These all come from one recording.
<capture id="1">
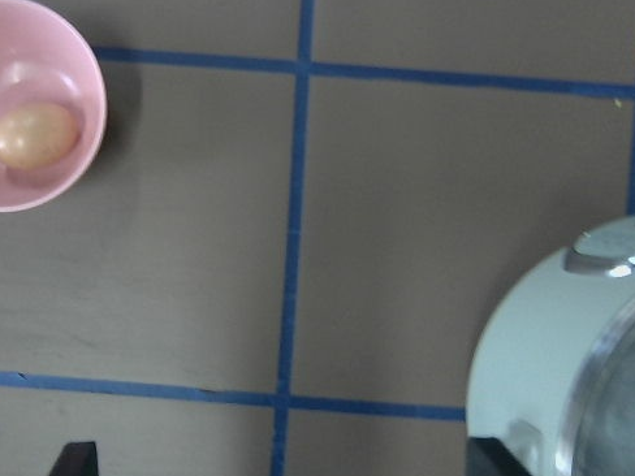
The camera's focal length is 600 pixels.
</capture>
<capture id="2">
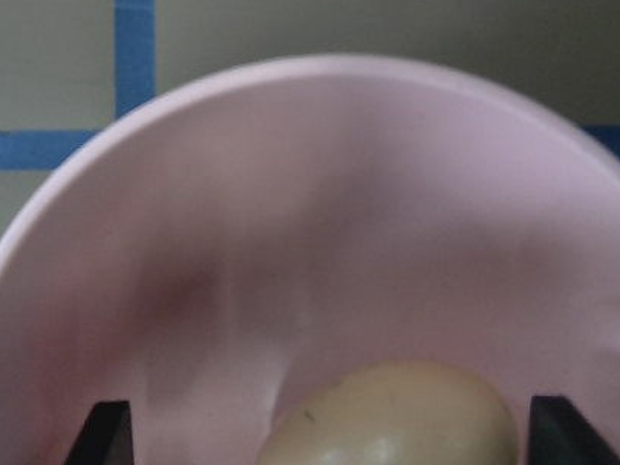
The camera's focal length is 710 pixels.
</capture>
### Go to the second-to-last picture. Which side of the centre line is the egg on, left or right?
left

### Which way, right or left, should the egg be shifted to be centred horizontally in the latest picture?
left

